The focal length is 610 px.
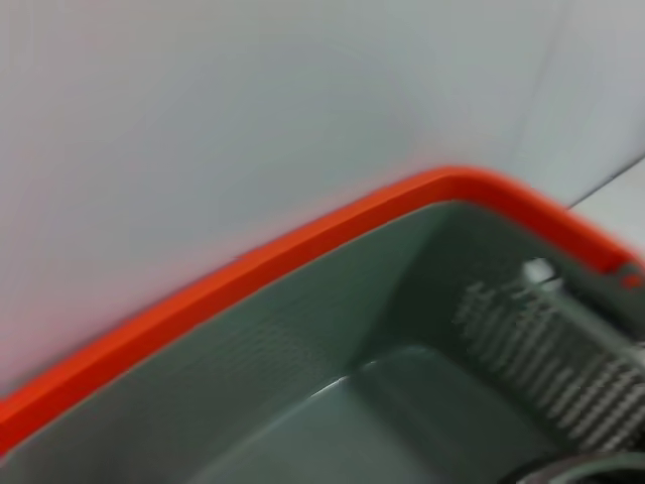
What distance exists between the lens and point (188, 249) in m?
0.309

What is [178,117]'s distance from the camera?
0.833 ft

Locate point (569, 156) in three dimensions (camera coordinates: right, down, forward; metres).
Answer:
(0.245, -0.086, 0.597)

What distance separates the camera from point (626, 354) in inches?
15.63

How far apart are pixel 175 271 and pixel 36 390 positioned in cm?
8.3

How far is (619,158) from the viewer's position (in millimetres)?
717

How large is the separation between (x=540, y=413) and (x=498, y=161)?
0.195 meters

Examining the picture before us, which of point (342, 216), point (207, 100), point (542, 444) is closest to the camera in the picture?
point (207, 100)

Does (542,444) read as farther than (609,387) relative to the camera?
Yes

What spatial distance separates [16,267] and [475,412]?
366 millimetres

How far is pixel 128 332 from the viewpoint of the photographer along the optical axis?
299 millimetres

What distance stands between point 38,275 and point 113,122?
75 mm

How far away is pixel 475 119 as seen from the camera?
41.7cm

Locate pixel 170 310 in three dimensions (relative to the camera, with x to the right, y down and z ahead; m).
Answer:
(-0.073, 0.032, 0.310)

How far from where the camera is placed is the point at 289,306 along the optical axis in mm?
386

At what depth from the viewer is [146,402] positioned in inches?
13.56

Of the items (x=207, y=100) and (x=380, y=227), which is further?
(x=380, y=227)

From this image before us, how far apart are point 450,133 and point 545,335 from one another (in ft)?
0.506

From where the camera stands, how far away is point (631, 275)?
36.2cm

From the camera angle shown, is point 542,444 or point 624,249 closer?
point 624,249

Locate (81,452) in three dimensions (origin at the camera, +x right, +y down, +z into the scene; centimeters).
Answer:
(-12.4, 10.9, 32.8)

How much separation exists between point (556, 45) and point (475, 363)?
242 mm

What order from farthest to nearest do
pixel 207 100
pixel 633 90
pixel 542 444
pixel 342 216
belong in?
pixel 633 90 → pixel 542 444 → pixel 342 216 → pixel 207 100
